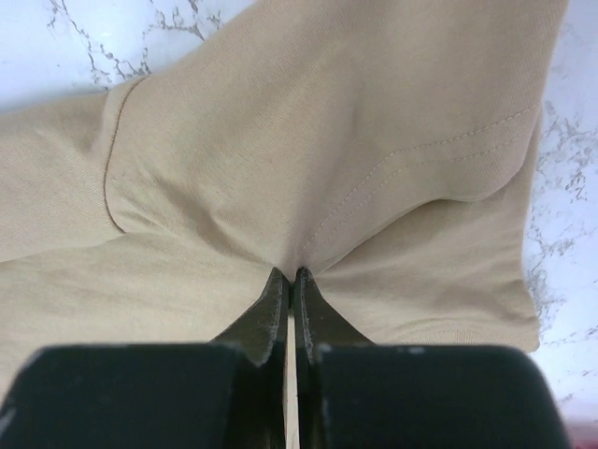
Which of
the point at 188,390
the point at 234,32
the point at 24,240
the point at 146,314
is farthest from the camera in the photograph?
the point at 146,314

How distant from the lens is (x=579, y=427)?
0.217 metres

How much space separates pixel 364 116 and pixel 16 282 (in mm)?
186

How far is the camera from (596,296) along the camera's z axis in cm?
17.9

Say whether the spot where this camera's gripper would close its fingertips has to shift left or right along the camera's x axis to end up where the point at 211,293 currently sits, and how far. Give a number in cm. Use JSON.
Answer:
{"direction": "left", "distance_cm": 3.9}

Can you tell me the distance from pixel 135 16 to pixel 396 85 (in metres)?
0.101

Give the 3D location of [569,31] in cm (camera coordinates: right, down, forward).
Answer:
(9.9, -7.1, 13.2)

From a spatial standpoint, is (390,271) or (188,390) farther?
(390,271)

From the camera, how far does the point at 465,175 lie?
0.144 meters

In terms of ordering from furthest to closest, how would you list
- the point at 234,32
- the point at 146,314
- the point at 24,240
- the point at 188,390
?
the point at 146,314
the point at 24,240
the point at 234,32
the point at 188,390

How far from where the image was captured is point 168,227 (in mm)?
152

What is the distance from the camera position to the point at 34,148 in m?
0.145

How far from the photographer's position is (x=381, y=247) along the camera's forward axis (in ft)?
0.517

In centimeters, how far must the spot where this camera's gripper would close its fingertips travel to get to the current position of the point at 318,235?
2.0

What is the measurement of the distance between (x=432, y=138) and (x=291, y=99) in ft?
0.188

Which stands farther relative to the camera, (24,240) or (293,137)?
(24,240)

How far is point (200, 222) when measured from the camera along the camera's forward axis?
0.499 feet

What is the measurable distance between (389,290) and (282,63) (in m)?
0.107

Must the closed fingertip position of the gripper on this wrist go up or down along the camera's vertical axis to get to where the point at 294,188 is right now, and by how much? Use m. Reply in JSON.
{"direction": "up", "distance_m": 0.035}

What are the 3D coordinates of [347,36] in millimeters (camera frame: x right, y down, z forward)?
(18, -67, 129)

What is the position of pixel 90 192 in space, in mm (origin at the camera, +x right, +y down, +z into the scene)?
(-85, -14, 149)

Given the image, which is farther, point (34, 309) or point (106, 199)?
point (34, 309)

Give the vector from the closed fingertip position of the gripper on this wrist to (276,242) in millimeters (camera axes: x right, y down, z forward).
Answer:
(-7, -14, 3)

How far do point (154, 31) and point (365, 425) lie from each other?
151mm

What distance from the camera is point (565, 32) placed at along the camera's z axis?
0.433 feet

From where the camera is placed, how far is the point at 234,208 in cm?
15.0
